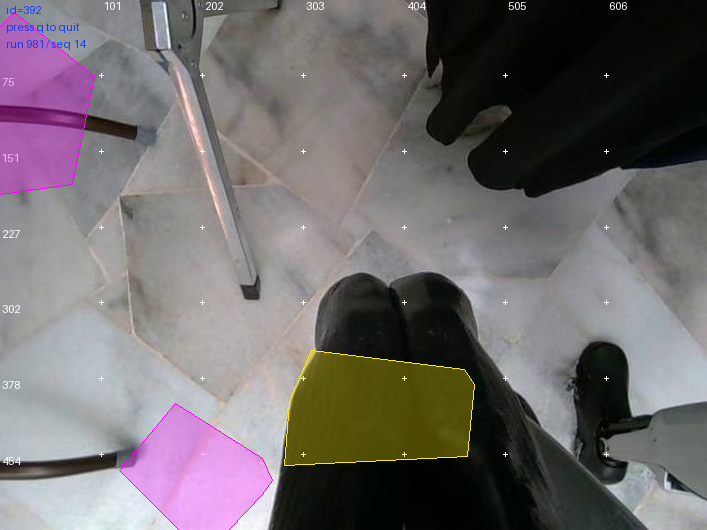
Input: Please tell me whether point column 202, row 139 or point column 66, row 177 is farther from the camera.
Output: Point column 66, row 177
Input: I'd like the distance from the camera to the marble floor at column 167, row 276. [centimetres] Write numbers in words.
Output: Sixty-seven centimetres
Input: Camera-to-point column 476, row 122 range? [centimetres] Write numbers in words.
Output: Sixty-eight centimetres
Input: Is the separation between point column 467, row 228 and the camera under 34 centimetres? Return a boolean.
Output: False
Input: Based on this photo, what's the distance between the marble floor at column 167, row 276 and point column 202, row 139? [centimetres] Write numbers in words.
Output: Thirty-one centimetres
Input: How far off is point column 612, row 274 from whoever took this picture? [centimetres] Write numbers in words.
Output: Sixty-seven centimetres
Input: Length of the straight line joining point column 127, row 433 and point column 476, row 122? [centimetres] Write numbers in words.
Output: Sixty-nine centimetres
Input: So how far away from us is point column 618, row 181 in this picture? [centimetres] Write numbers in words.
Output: Sixty-eight centimetres
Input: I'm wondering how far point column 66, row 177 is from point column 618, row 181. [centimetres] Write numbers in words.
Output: Eighty-four centimetres
